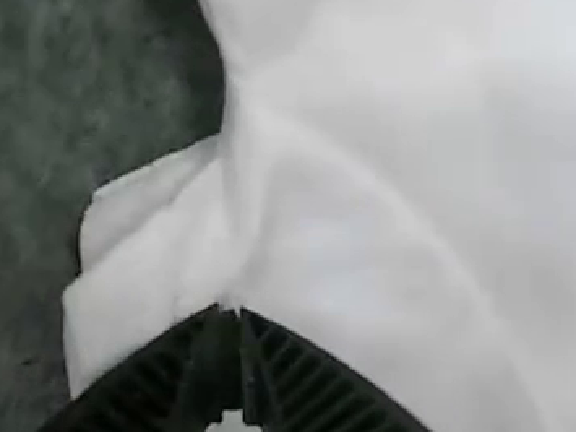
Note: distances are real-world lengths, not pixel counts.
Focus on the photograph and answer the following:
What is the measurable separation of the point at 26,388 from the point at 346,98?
0.275ft

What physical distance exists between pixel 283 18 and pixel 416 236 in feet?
0.148

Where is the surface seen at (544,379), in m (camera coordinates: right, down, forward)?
(0.050, 0.032, 0.144)

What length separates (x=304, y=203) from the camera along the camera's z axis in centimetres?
12.9

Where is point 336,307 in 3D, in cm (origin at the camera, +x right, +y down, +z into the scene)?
(0.9, 1.7, 13.6)

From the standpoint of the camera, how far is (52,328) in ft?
0.460

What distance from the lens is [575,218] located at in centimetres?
13.6

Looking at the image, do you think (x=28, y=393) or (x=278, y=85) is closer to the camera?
(x=278, y=85)

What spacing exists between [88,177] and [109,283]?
19 millimetres

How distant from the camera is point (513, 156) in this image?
0.432 feet

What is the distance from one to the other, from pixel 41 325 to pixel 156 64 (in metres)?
0.055

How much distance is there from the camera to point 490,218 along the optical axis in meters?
0.135

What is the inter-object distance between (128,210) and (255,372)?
3.7 centimetres

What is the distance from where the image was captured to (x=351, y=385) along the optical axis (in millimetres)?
109

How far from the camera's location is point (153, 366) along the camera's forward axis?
114mm

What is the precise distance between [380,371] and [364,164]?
41 millimetres

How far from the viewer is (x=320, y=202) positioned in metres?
0.129

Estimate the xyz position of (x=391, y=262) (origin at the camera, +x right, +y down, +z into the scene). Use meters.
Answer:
(0.019, 0.008, 0.135)

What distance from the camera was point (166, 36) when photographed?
0.401 feet
